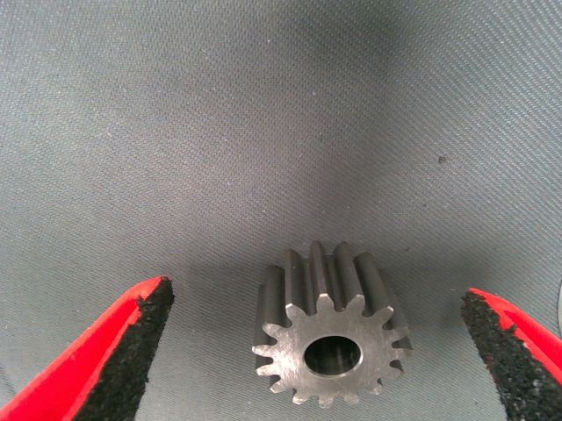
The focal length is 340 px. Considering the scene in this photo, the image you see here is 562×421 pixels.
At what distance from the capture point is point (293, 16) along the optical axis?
7.2cm

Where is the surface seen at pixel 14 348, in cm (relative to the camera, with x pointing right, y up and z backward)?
(-9.4, -4.7, -11.7)

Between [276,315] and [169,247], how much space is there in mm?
37

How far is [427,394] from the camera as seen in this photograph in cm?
13.1

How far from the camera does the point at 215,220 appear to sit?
9.5 centimetres

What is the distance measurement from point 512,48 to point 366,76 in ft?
0.11

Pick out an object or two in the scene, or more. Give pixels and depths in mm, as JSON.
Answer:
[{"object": "loose gear", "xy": [329, 349], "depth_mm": 95}]

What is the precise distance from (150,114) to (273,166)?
32 millimetres

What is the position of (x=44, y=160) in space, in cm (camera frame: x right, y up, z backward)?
(-6.2, 1.4, -8.7)

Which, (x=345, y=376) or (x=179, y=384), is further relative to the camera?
(x=179, y=384)

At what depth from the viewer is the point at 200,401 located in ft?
0.43

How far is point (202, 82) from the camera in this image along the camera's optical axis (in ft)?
0.26

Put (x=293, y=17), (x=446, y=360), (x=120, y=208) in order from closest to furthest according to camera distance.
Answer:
1. (x=293, y=17)
2. (x=120, y=208)
3. (x=446, y=360)

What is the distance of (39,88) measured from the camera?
0.08 m

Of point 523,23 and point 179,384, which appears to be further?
point 179,384

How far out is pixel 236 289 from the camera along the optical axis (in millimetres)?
106

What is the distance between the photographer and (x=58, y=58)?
2.99 inches
